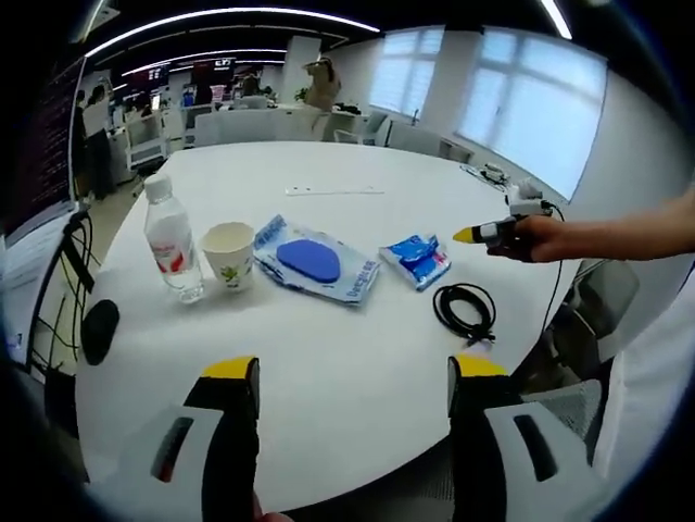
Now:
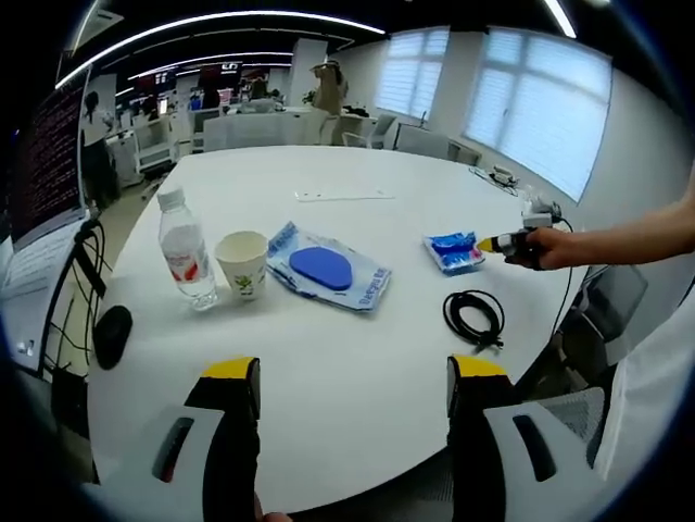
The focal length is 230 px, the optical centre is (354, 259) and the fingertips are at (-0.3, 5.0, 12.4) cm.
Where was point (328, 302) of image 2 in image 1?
[315, 294]
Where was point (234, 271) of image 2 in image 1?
[219, 262]
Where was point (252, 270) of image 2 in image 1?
[238, 261]
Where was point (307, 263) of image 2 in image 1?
[295, 256]
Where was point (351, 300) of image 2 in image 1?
[339, 293]
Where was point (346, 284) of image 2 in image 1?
[334, 276]
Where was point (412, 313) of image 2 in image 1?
[401, 306]
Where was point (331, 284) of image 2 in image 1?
[319, 276]
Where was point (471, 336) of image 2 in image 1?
[463, 329]
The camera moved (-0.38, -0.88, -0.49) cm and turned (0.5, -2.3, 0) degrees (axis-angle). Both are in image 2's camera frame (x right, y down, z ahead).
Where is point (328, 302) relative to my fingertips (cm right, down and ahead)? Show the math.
Same point in image 1: (315, 294)
Lens distortion: small
Corrected for the turn = (315, 294) rotated by (-0.5, 2.3, 0) degrees = (324, 296)
Parallax in y = 296 - 302 = -6 px, too small to triangulate
Depth by eye ~ 32.6 cm
Right of the camera = (x - centre x) * depth / focal length = (328 - 354) * 32.6 / 230 = -3.7 cm
Down from the camera = (y - centre y) * depth / focal length = (302 - 259) * 32.6 / 230 = 6.1 cm
Offset = (right, down, depth) - fingertips = (-3.7, 6.1, 32.6) - (-0.3, 5.0, 12.4) = (-3.4, 1.1, 20.2) cm
Between the fingers? no
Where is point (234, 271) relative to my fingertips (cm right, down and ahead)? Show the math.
Same point in image 1: (219, 262)
Lens distortion: too large to triangulate
Depth by eye ~ 25.4 cm
Right of the camera ~ -14.7 cm
Down from the camera ~ 1.4 cm
Offset = (right, down, depth) - fingertips = (-14.7, 1.4, 25.4) - (-0.3, 5.0, 12.4) = (-14.4, -3.6, 13.0) cm
Between the fingers? no
